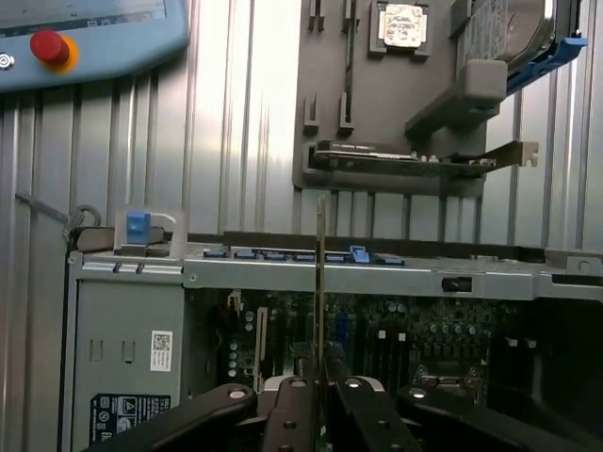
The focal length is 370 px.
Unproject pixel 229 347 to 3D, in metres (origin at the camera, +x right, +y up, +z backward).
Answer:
(-0.072, -0.119, -0.376)

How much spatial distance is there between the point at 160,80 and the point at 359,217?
0.847ft

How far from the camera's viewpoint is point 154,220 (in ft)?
0.86

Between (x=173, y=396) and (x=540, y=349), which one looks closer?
(x=173, y=396)

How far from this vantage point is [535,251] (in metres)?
0.37

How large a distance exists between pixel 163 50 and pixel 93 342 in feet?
0.91

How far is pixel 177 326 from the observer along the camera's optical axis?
0.24m

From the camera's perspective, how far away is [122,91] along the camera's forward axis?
0.39 metres

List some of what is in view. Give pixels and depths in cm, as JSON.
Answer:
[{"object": "control pendant", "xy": [105, 39], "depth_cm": 35.4}]

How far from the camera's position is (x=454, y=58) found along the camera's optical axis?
394mm

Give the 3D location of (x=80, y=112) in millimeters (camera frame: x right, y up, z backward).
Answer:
(-233, 125, -389)

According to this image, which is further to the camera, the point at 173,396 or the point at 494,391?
the point at 494,391

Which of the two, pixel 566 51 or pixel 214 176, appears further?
pixel 214 176

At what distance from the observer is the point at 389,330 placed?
1.243 feet

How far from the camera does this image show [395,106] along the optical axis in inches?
15.43

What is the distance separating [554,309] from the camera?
0.37m

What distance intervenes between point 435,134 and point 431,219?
9.2cm

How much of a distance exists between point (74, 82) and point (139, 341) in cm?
27.4
